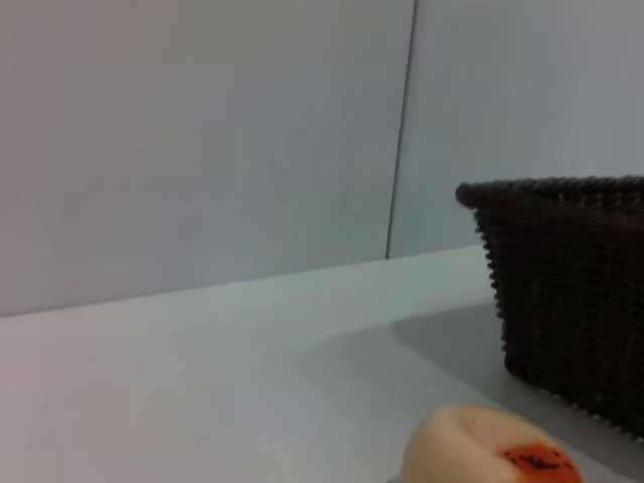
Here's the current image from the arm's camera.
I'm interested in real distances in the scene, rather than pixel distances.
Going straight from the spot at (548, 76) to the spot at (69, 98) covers 42 cm.
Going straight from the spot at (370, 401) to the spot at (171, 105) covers 22 cm.
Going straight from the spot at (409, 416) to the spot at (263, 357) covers 9 cm.
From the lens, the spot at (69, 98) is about 36 cm away.
